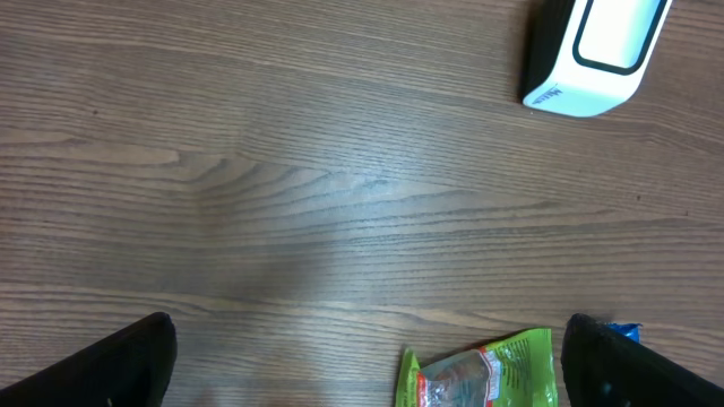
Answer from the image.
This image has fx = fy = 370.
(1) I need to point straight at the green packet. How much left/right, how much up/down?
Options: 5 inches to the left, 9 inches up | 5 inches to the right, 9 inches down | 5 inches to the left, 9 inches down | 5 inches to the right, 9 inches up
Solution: 5 inches to the right, 9 inches down
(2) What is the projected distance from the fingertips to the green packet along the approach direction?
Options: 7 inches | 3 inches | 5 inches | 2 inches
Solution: 7 inches
